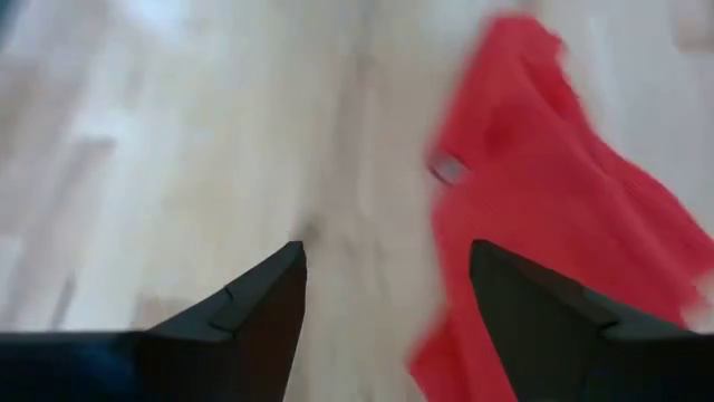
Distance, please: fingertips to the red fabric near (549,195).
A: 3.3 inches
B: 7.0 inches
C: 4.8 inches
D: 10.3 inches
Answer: C
